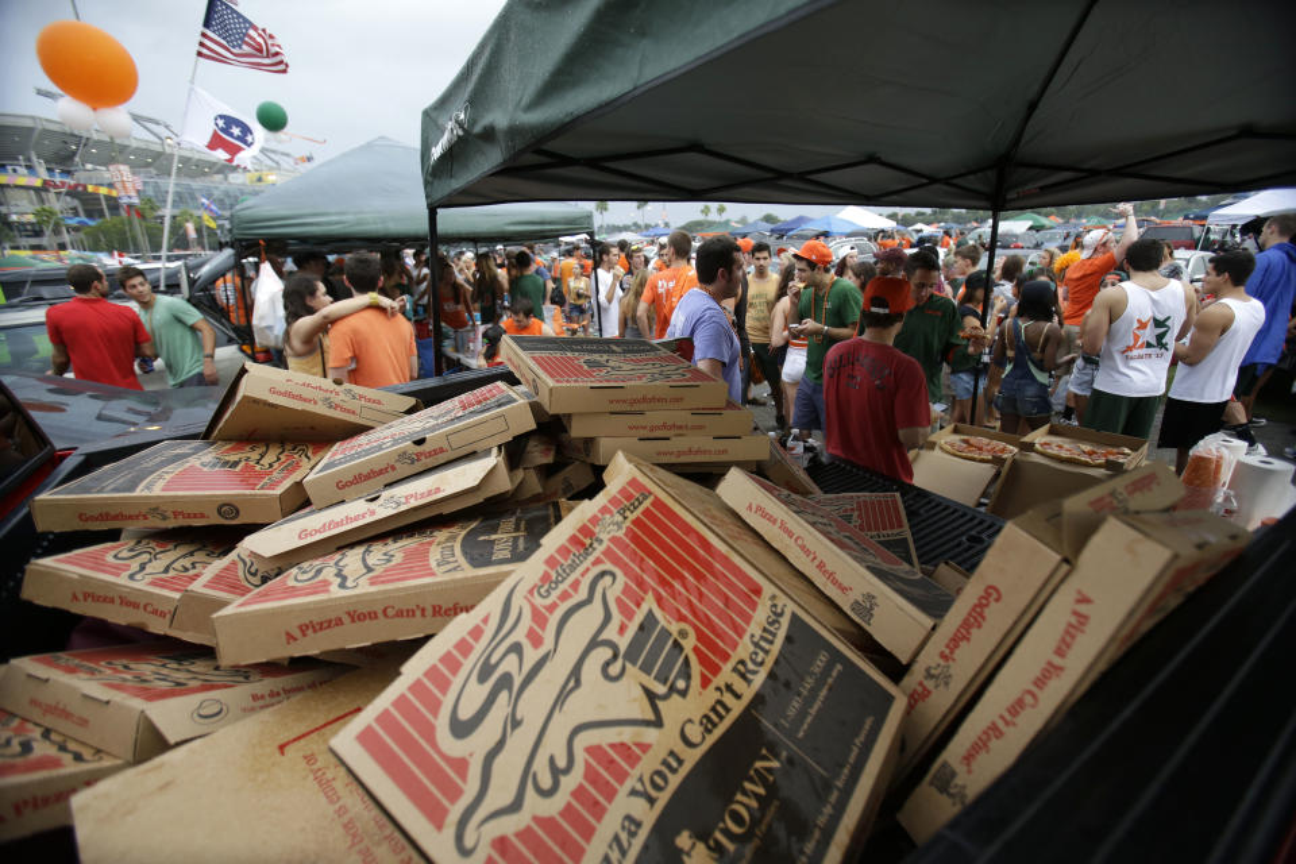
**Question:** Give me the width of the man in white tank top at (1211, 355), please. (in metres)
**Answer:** 0.39 m

